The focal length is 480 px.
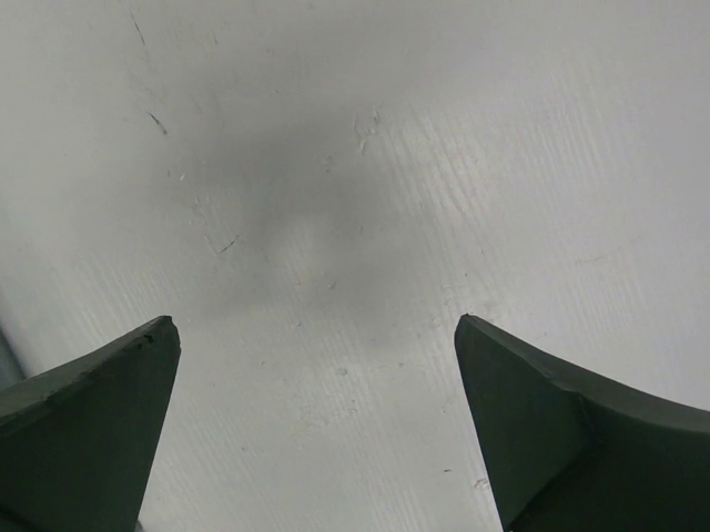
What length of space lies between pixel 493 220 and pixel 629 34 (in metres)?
0.101

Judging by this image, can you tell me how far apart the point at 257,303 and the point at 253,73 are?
0.114 metres

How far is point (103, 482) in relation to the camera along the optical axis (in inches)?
3.77

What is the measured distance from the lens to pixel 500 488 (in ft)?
0.392

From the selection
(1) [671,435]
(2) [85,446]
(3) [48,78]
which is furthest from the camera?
(3) [48,78]

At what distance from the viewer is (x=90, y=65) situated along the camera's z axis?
0.726ft

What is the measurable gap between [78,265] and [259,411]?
12.5 cm

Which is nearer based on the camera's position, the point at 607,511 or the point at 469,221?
the point at 607,511

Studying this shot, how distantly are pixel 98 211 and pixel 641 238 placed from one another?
274mm

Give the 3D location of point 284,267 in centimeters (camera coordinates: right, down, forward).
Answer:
(-3.7, 0.1, 24.5)

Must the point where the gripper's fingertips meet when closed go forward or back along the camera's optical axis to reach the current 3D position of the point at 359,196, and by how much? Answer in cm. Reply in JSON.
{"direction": "forward", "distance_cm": 8.9}

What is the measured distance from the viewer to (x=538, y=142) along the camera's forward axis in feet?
0.769

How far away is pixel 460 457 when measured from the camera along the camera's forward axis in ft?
0.891

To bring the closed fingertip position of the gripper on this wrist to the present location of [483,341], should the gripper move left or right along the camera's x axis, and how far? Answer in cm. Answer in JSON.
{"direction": "right", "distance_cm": 4.6}

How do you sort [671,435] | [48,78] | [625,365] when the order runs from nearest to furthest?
[671,435] → [48,78] → [625,365]

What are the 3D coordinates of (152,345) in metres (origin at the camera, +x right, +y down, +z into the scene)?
(-0.054, 0.021, 0.124)

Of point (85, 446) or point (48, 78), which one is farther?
point (48, 78)

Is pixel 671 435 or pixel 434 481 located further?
pixel 434 481

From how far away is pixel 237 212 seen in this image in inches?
9.39

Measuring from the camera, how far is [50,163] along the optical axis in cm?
23.1

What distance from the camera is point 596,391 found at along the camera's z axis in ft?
0.297

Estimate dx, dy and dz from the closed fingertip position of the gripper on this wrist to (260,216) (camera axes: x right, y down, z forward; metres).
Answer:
(-0.037, -0.044, 0.090)

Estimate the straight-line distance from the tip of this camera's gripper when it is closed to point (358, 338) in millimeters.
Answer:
109

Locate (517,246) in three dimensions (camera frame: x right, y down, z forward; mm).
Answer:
(81, -10, 245)

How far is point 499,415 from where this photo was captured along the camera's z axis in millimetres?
119

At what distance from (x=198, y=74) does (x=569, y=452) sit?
21.7 centimetres

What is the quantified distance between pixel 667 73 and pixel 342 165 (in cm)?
15.5
